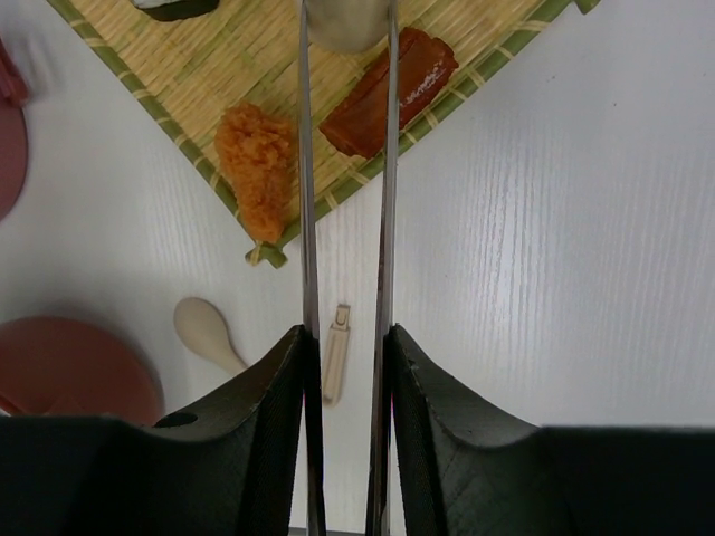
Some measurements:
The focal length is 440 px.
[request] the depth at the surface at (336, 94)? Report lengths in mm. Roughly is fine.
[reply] 240
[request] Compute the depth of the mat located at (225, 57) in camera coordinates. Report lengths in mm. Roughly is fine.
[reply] 242
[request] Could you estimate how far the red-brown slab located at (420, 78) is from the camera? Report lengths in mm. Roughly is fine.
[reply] 218
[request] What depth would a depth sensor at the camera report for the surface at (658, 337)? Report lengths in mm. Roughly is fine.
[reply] 261
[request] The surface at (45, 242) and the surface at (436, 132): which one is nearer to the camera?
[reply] surface at (436, 132)
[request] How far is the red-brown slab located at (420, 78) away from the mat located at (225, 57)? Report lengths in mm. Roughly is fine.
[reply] 110
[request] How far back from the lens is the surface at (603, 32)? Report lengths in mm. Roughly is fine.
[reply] 222
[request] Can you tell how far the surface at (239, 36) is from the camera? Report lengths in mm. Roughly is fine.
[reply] 238
